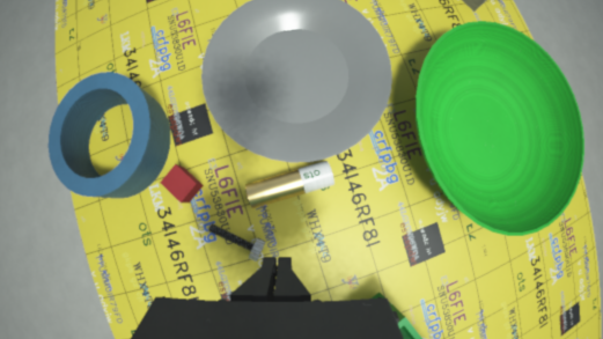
Measured in 3D, the distance from the bolt at (240, 241) to the bowl at (499, 127) is 26.9cm.
The spot at (428, 288) is at a depth of 27.4cm.
From the viewpoint of this photo, the block at (182, 184) is 25.5cm away.
The camera is separated from the bolt at (240, 241) by 26.2cm.
The distance between the lens and the battery at (289, 184) is 26.0cm.
Ranking the bowl at (499, 127) and the spot at (37, 273) by depth, the farther comes out as the spot at (37, 273).
Of the spot at (4, 43) and the plate at (296, 75), the camera is closer to the plate at (296, 75).
